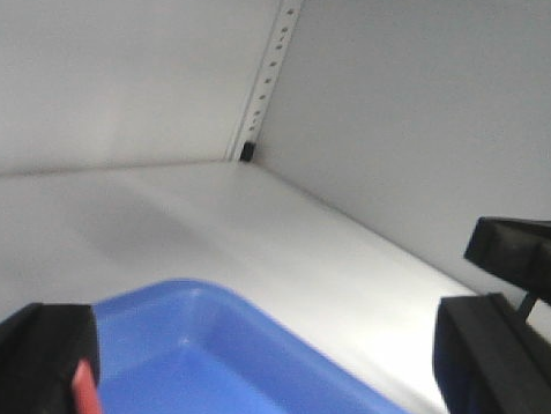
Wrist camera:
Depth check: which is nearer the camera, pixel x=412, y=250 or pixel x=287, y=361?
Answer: Pixel x=287, y=361
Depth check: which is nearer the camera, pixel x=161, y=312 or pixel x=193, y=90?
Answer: Pixel x=161, y=312
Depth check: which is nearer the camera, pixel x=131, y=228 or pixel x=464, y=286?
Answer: Pixel x=131, y=228
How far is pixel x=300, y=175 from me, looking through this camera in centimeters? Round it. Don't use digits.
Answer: Sixty-five centimetres
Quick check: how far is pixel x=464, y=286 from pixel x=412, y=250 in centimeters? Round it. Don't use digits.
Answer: Six centimetres
